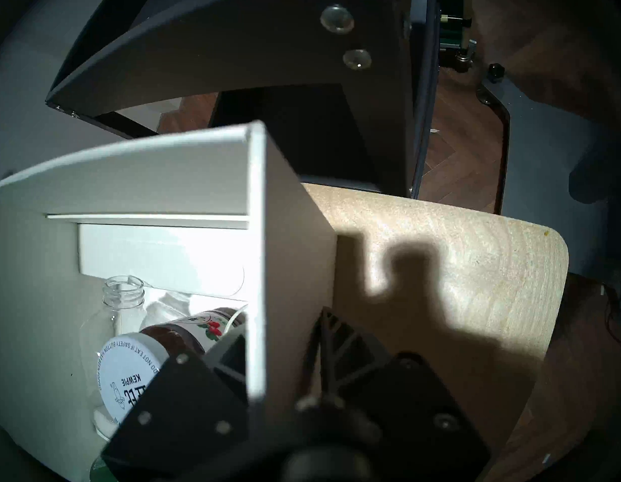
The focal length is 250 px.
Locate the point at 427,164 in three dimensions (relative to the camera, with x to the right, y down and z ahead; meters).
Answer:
(0.426, -0.276, 0.862)

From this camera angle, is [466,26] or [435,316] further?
[466,26]

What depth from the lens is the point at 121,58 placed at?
11.4 cm

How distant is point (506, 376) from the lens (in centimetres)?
12.7

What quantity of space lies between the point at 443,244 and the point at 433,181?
810 mm

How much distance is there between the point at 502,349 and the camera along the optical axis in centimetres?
13.1

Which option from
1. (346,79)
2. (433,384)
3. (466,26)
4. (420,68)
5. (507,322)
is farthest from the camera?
(466,26)

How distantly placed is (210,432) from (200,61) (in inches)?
6.20

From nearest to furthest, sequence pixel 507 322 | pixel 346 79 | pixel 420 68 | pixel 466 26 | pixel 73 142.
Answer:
pixel 346 79 < pixel 507 322 < pixel 420 68 < pixel 466 26 < pixel 73 142

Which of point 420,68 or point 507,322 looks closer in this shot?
point 507,322

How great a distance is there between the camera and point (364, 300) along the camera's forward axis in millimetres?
164

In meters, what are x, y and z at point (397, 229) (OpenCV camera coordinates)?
(0.058, -0.008, 0.163)

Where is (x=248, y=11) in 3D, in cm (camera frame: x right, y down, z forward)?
(-2.2, -8.6, 7.7)

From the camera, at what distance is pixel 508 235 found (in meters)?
0.138

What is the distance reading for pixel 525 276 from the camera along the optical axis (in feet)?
0.431

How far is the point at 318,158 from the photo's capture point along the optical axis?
34.1 centimetres

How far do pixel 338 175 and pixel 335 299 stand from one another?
7.75 inches

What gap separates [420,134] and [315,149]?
0.141 m

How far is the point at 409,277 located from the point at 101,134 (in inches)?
70.89

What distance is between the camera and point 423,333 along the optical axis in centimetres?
14.9

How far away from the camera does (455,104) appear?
2.773 feet

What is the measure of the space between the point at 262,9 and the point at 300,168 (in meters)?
0.276

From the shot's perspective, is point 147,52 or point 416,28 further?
point 416,28
